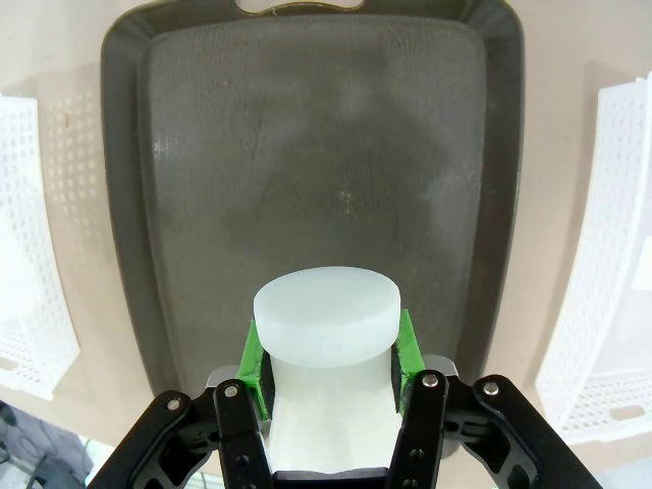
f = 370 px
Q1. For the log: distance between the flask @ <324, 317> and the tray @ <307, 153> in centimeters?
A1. 15.5 centimeters.

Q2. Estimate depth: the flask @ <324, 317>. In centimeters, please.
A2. 11.8 centimeters.

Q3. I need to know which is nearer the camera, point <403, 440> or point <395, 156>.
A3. Point <403, 440>.

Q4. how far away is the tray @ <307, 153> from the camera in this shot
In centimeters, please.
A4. 24.4 centimeters.

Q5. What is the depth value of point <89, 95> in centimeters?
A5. 23.9 centimeters.

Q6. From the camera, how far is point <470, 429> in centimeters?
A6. 9.7 centimeters.

